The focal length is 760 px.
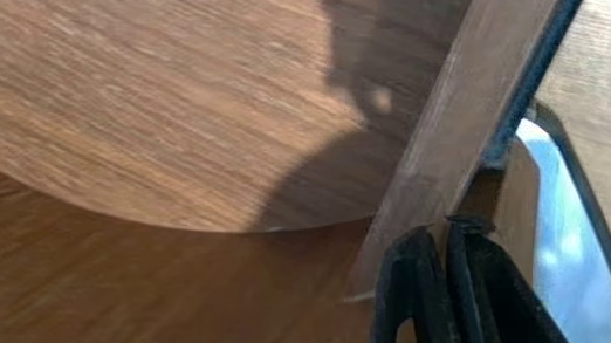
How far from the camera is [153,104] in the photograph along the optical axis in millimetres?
219

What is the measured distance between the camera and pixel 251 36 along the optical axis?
0.671 ft

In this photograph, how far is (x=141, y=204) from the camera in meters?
0.23

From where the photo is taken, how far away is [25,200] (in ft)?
0.75

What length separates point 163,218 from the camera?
0.743 ft

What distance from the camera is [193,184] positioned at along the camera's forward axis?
0.22 m

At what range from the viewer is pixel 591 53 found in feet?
2.12

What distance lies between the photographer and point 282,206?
8.40 inches

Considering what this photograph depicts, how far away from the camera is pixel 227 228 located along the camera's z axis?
0.728 ft
